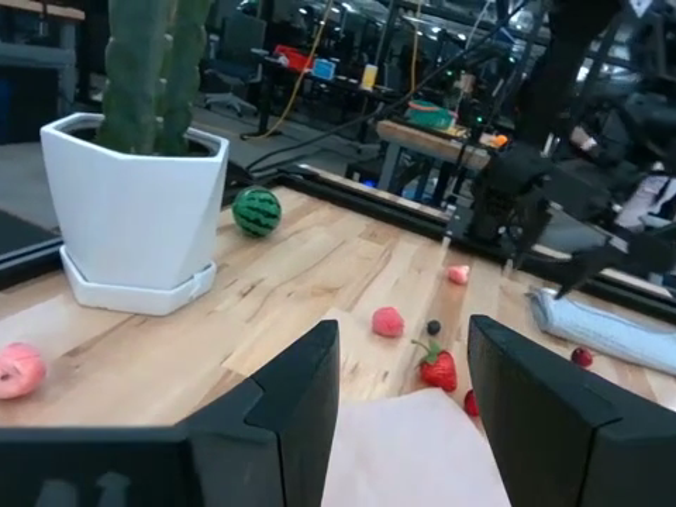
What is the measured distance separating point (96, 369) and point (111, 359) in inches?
0.58

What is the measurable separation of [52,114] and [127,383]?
335.8cm

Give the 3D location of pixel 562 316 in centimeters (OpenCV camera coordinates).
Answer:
(28.4, 7.9, 56.0)

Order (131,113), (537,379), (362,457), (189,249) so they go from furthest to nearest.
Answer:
(189,249), (131,113), (362,457), (537,379)

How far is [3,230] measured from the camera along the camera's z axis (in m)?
1.922

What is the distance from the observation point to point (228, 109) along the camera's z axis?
458.2 centimetres

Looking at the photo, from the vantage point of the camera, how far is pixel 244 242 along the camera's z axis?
0.573m

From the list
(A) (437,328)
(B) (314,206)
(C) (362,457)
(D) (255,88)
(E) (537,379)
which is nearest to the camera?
(E) (537,379)

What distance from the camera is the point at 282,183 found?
81.7cm

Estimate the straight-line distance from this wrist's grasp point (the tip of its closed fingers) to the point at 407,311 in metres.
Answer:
0.411

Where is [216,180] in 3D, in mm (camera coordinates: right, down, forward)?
(-100, -60, 381)

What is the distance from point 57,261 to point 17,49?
134.63 inches

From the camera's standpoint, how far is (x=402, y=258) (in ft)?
2.136

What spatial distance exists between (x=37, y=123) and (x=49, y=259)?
3.155 metres

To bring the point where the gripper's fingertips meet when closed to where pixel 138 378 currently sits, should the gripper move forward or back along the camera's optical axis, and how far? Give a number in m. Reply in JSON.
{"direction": "forward", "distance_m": 0.221}

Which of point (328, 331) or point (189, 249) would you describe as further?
point (189, 249)

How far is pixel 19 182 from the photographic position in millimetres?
2387

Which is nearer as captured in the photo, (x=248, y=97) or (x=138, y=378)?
(x=138, y=378)

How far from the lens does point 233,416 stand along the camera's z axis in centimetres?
6.2

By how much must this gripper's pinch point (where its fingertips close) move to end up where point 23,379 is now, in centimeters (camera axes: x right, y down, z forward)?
(-20.7, 5.7, 17.5)

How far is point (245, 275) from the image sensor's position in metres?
0.501

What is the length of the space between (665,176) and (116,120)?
0.457 meters

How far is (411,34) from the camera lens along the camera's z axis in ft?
12.121

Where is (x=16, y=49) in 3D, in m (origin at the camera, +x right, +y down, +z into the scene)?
(-2.057, -1.303, 3.003)

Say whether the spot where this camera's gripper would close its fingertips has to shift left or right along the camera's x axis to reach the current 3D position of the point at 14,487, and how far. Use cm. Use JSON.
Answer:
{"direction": "left", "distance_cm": 4.2}

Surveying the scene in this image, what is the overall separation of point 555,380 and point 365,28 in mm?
4267

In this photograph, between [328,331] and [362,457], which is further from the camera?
[362,457]
